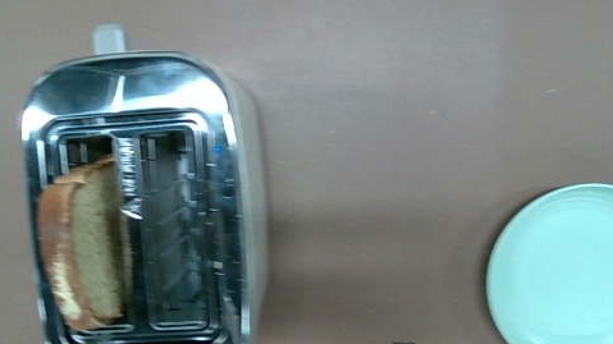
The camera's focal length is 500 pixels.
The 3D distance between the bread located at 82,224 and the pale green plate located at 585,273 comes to 487 millimeters.
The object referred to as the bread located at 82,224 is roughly 103 millimeters long.
